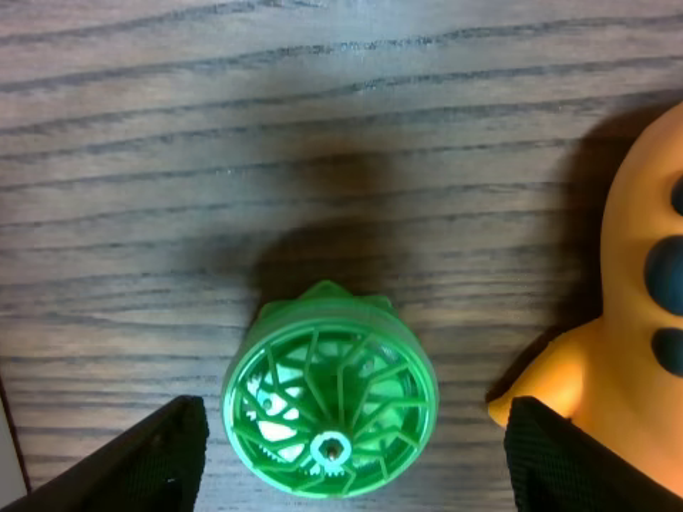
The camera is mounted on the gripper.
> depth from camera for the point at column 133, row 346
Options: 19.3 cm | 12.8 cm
12.8 cm
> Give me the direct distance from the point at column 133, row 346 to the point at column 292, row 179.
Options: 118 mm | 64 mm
64 mm
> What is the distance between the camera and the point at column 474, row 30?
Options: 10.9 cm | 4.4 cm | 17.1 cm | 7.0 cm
10.9 cm
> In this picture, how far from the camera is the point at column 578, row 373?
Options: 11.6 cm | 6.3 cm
11.6 cm
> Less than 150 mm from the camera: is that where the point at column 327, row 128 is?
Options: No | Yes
Yes
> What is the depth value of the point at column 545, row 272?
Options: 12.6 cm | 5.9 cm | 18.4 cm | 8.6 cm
12.6 cm
